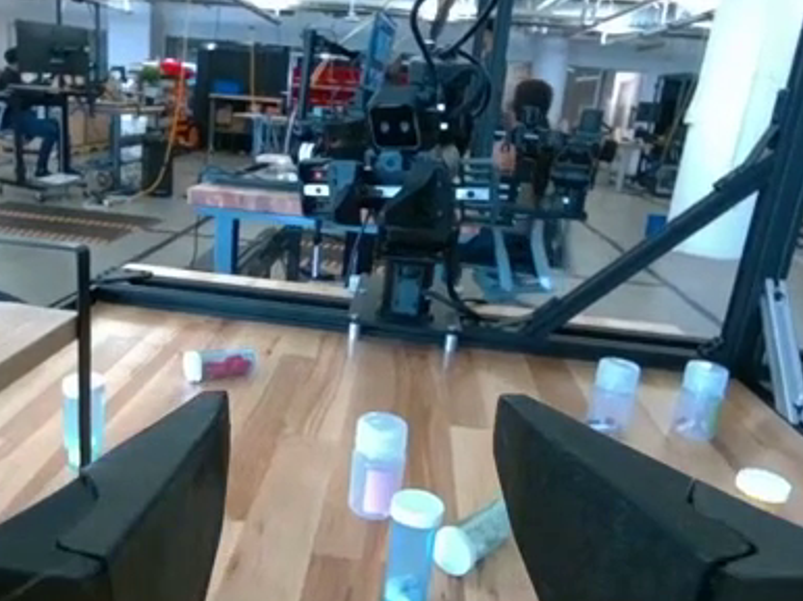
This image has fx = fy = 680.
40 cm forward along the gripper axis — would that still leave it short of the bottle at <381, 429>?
no

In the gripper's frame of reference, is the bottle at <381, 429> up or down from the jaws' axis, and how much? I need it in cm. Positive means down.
15.8

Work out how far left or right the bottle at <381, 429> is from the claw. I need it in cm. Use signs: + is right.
3.1

